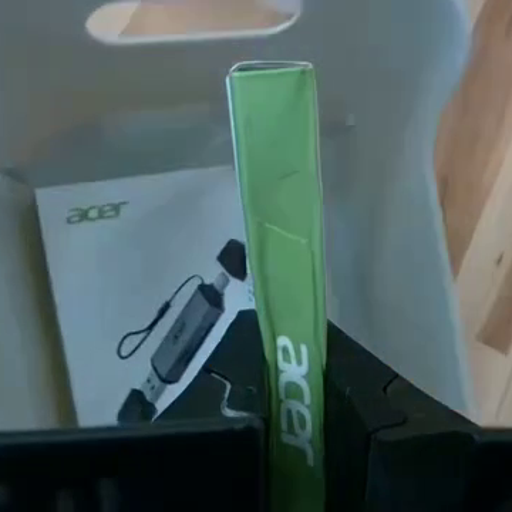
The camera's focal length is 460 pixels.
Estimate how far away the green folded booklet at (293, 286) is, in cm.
7.8
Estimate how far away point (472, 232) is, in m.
0.224
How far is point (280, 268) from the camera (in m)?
0.077
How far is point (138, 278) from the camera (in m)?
0.175
